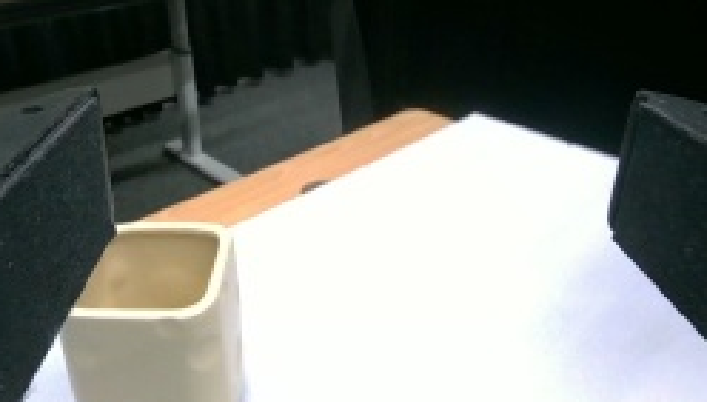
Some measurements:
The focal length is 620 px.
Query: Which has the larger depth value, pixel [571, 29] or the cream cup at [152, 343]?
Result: Pixel [571, 29].
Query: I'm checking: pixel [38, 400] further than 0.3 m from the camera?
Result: Yes.
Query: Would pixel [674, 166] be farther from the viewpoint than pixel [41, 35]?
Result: No.
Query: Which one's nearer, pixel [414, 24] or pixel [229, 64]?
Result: Pixel [414, 24].
